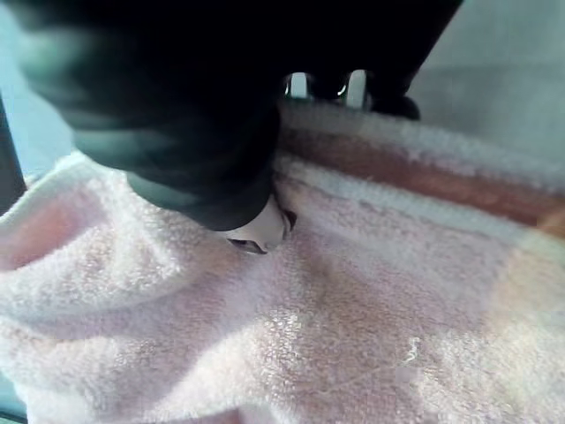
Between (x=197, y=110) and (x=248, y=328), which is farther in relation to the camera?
(x=248, y=328)

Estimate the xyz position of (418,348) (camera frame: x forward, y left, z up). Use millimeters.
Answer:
(111, -60, -53)

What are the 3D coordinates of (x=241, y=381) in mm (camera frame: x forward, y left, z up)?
(106, 14, -63)

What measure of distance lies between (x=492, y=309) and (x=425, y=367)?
0.131ft

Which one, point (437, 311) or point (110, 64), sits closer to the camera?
point (110, 64)

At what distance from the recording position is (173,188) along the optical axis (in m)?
0.06

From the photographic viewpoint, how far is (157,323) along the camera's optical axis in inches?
4.22

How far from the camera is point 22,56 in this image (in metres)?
0.04

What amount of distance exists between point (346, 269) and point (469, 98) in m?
0.09

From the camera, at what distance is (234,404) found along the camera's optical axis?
0.10 meters

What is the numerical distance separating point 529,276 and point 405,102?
9.3 cm

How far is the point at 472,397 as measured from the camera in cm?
10.8

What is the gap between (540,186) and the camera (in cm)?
11.2

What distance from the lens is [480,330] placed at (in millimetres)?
115

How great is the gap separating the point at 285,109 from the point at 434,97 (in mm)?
67

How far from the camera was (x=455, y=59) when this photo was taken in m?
0.11

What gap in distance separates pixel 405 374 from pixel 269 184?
0.317 feet

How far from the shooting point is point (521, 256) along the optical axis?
0.377 ft

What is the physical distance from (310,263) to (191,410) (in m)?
0.08

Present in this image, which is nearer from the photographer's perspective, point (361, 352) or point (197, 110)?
point (197, 110)

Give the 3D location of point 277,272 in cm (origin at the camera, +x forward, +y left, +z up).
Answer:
(10.7, -0.1, -2.0)
